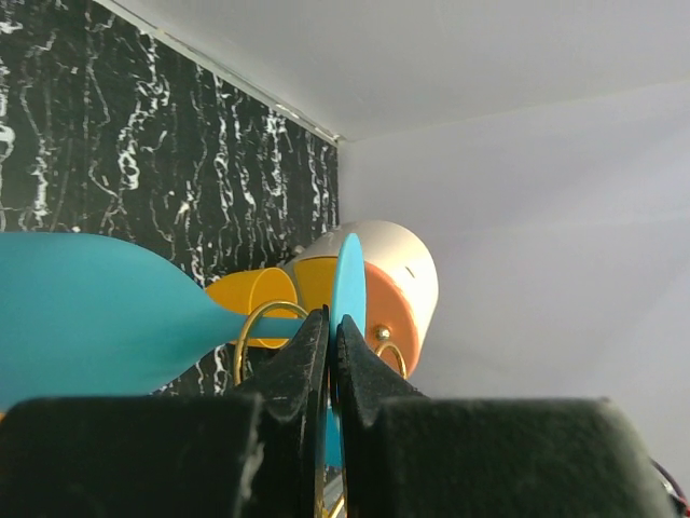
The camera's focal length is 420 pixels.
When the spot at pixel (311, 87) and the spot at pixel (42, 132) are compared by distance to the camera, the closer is the spot at pixel (42, 132).
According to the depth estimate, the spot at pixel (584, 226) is 76.8 centimetres from the camera.
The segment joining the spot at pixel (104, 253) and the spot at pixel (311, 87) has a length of 67.0 centimetres.
